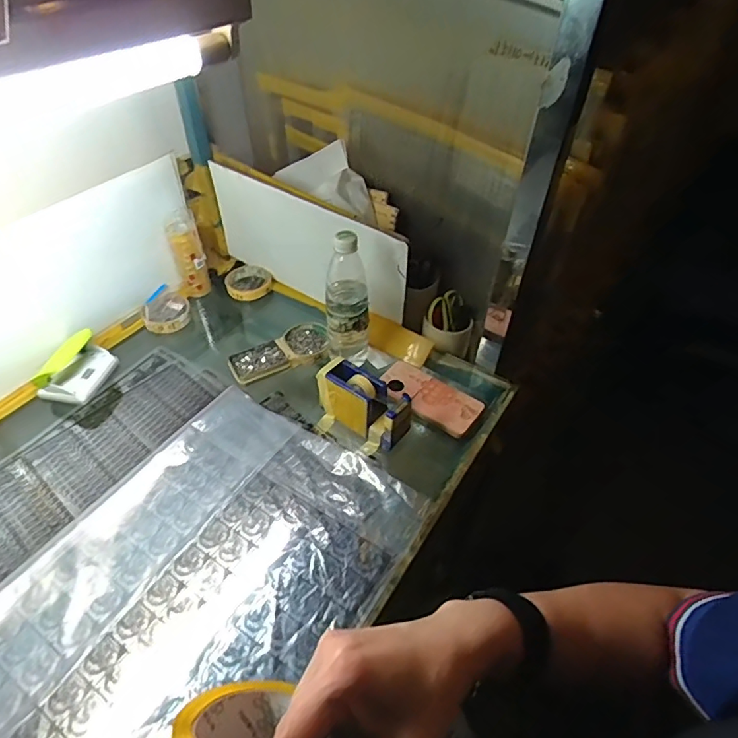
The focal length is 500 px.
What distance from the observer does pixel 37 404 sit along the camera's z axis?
2.597 ft

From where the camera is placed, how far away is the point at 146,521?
2.053 feet

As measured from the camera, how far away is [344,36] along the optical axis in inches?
30.14

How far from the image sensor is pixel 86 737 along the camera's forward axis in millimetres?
471

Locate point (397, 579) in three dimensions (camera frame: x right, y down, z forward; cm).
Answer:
(3.3, 24.5, 58.5)

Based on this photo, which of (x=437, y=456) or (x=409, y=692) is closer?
(x=409, y=692)

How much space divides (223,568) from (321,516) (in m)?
0.13

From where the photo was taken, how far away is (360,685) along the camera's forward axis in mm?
248

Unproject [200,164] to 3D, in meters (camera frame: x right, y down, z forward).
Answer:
(-0.307, -0.373, 0.916)

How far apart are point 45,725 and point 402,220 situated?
33.72 inches

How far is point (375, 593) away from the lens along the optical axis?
57.4cm

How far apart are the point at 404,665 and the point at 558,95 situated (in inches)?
21.67

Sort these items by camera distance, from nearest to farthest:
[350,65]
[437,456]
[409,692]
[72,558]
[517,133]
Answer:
[409,692] → [72,558] → [517,133] → [350,65] → [437,456]

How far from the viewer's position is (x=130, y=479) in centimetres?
66.6

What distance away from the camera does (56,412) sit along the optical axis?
0.80 meters

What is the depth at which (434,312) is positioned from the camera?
2.936ft

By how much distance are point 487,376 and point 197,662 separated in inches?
22.13

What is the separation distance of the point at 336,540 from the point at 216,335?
60.4cm

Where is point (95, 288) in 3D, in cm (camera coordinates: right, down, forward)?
(-49.6, -14.7, 91.2)

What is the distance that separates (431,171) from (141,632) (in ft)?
2.41

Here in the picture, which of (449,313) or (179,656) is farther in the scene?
(449,313)

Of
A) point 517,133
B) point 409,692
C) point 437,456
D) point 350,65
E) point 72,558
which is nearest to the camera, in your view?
point 409,692

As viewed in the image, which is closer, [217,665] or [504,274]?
[217,665]
